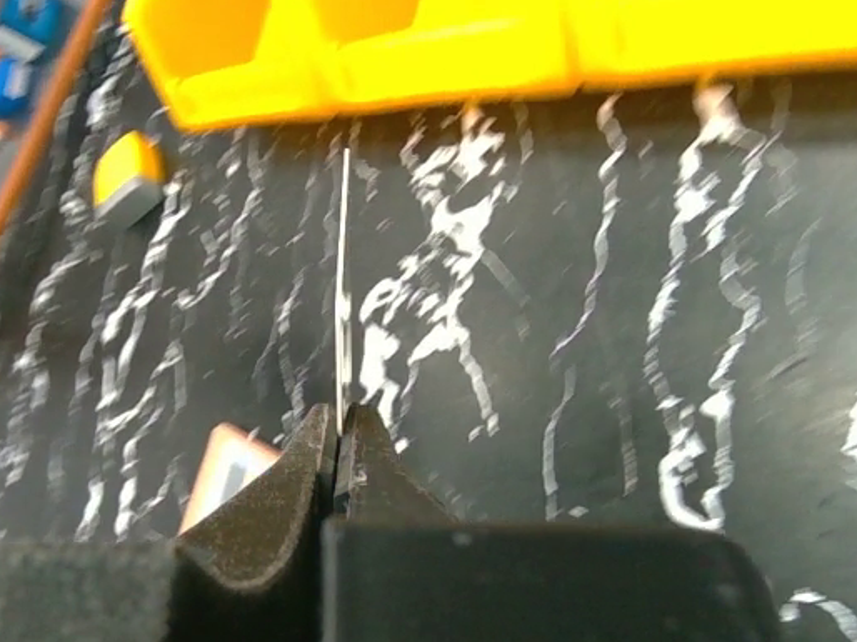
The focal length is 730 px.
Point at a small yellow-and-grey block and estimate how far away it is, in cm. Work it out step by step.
Position in the image: (130, 162)
Edges: (128, 132), (128, 225)
Span in the image = 225 - 132 = 93 px
True span ≈ 5.9 cm
Depth = focal length · true span / span in the image = 730 · 5.9 / 93 = 46.3 cm
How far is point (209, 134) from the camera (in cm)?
43.6
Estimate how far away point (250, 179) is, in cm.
40.0
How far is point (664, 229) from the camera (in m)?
0.249
